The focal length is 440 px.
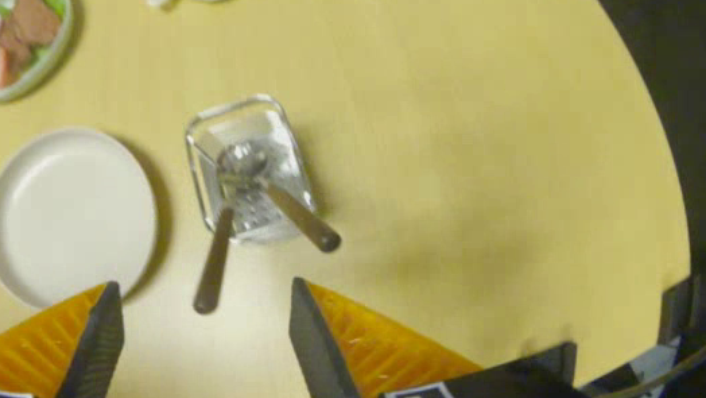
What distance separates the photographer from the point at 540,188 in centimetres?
39.0

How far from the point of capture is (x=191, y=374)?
0.354 meters

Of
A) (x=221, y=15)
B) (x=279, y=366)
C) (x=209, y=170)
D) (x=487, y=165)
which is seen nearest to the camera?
(x=209, y=170)

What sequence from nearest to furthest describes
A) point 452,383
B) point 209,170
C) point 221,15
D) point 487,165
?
point 452,383, point 209,170, point 487,165, point 221,15

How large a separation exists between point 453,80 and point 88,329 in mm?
394

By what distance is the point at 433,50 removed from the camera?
16.54 inches

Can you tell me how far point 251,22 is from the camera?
430 mm

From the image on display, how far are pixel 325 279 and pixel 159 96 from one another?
0.880 feet

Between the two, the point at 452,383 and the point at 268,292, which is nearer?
the point at 452,383

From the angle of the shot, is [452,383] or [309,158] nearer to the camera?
[452,383]

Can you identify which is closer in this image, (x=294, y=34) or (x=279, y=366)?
(x=279, y=366)

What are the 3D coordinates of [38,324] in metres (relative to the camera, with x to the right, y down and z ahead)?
(-0.082, 0.046, 0.097)

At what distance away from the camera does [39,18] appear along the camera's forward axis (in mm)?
394

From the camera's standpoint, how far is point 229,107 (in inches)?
11.89

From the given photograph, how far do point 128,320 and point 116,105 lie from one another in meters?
0.259

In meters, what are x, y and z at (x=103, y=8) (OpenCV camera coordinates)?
(-0.303, -0.270, 0.436)

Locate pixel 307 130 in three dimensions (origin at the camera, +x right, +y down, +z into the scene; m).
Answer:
(-0.041, -0.072, 0.402)

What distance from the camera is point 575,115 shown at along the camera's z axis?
1.326ft

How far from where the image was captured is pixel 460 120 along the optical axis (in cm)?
40.4

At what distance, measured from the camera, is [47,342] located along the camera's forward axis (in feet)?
0.299

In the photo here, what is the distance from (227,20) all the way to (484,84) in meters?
0.286

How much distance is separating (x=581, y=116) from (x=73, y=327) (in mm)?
452

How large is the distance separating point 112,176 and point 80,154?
1.98 inches
